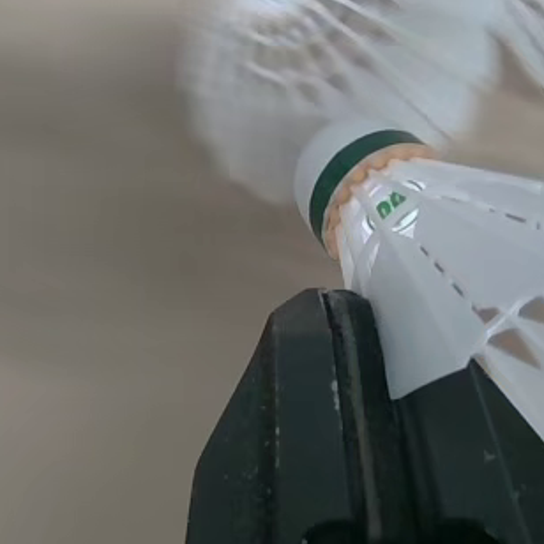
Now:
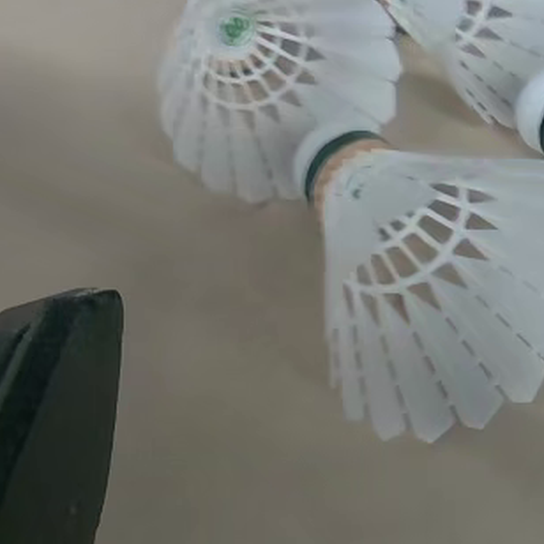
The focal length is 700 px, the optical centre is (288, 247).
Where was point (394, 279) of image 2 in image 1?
moved
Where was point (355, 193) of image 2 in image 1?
moved
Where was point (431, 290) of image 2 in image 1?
moved
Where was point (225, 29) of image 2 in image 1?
moved
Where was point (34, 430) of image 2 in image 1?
on the gripper
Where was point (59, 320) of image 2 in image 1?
on the gripper
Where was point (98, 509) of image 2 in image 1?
on the gripper
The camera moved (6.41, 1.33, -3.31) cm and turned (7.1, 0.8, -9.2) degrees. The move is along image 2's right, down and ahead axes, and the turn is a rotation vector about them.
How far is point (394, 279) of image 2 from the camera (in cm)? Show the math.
Same point in image 1: it moved, so can't triangulate
Estimated depth ≈ 14.9 cm
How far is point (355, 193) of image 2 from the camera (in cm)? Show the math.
Same point in image 1: it moved, so can't triangulate
Estimated depth ≈ 15.7 cm
